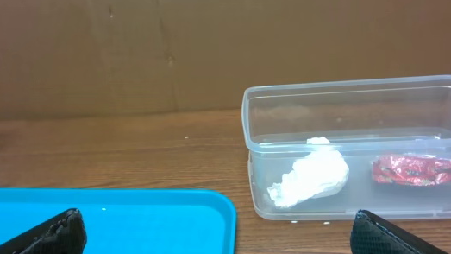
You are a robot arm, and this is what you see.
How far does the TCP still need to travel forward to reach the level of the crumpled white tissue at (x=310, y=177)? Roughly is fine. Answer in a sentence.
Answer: The approach depth from the fingertips to the crumpled white tissue at (x=310, y=177) is about 0.18 meters.
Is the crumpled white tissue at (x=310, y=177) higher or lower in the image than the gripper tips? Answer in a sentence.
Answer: The crumpled white tissue at (x=310, y=177) is higher in the image.
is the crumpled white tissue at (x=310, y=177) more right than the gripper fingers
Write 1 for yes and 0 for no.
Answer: 1
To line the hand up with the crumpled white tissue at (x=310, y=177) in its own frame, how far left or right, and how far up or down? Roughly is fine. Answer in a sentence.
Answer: To line the gripper up with the crumpled white tissue at (x=310, y=177) in its own frame, it should move 0.10 meters to the right and 0.11 meters down.
